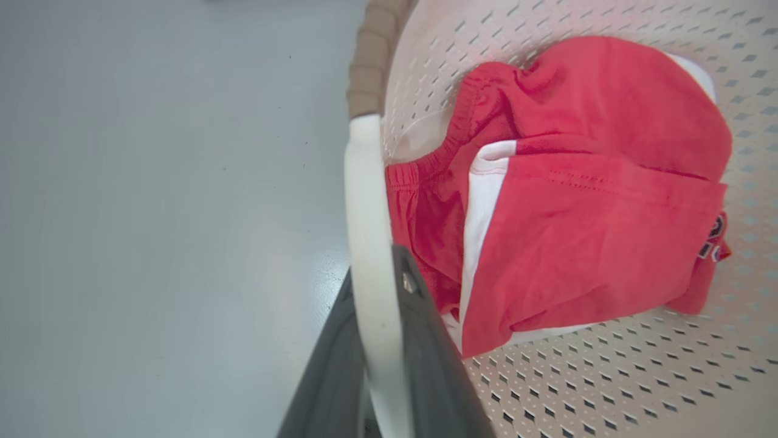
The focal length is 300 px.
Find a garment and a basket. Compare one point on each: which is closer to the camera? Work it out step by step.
Garment: pixel (555, 212), depth ≈ 15.1 cm
Basket: pixel (668, 373), depth ≈ 17.3 cm
Compare the depths: 15.1 < 17.3
Closer: garment
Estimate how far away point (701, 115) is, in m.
0.16
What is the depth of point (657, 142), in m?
0.16
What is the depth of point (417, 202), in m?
0.20
